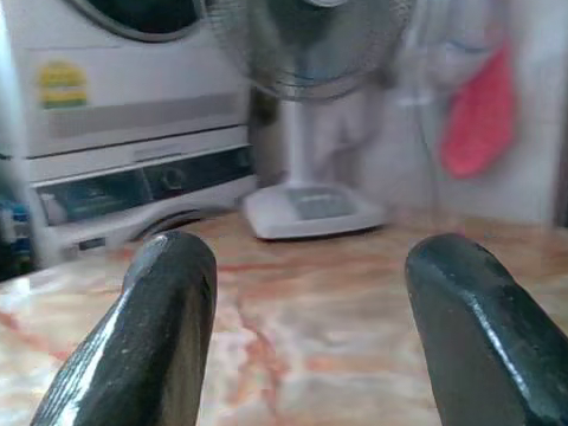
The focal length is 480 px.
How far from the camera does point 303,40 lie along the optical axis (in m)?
0.831

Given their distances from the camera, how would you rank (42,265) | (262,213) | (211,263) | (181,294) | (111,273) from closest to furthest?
(181,294)
(211,263)
(111,273)
(262,213)
(42,265)

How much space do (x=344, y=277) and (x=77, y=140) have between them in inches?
25.64

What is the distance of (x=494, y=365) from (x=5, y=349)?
594 millimetres

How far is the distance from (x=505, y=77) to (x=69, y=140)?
0.867 m

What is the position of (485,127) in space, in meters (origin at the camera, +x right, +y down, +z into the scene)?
(0.389, -0.164, 0.927)

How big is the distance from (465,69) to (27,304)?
847 millimetres

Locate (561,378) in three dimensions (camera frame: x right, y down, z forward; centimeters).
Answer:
(3.6, 2.1, 6.0)

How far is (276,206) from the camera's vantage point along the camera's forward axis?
85.7cm

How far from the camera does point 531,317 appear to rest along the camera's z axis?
69mm

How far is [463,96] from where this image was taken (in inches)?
37.15

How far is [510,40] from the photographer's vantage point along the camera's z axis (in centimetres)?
91.9

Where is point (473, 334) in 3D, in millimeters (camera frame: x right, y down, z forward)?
(29, 19, 72)

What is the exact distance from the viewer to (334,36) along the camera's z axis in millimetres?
832

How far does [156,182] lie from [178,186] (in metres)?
0.056

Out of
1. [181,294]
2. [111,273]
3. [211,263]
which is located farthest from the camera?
[111,273]

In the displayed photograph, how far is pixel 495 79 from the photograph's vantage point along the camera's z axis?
91.6 cm

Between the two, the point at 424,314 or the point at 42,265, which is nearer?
the point at 424,314

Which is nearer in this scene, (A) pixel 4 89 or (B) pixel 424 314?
(B) pixel 424 314

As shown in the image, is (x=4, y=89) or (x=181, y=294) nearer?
(x=181, y=294)

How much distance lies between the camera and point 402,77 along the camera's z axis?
1061mm

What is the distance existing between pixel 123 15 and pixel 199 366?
3.298 feet

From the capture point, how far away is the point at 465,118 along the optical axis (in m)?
0.944
